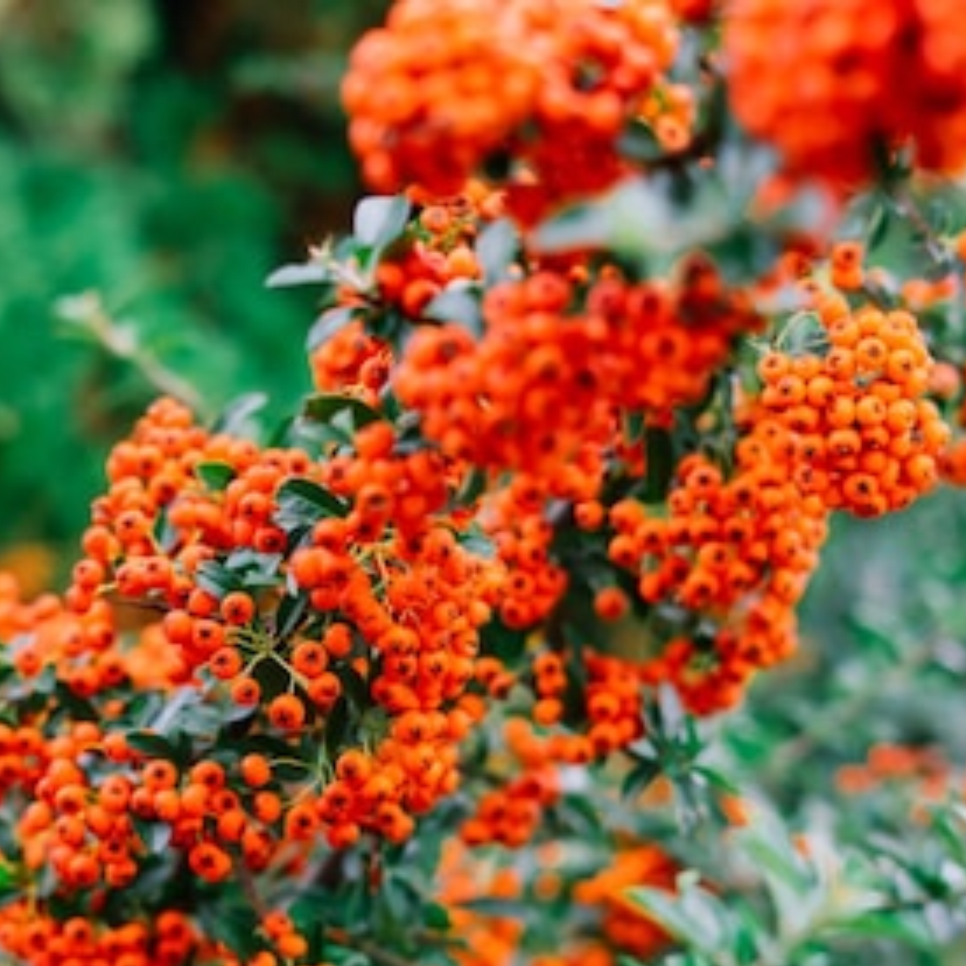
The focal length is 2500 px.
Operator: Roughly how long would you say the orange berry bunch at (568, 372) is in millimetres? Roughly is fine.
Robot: 57mm.
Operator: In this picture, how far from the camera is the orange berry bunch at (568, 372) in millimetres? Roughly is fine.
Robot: 411mm.
